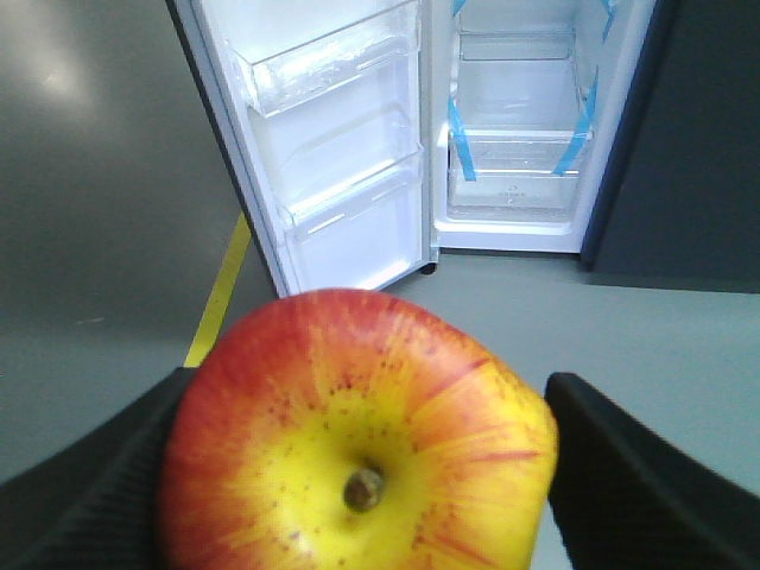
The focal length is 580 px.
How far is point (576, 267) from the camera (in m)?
1.438
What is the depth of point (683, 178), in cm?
112.7
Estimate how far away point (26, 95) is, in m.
2.131
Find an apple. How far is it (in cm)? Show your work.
Pixel: (349, 432)
Endpoints: (172, 429), (556, 429)
Span in the image = 556 - 172 = 384 px
Physical span ≈ 6.3 cm
Distance from the camera = focal length × physical span / span in the image = 580 × 6.3 / 384 = 9.5 cm
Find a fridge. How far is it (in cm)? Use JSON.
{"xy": [392, 131], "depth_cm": 106.2}
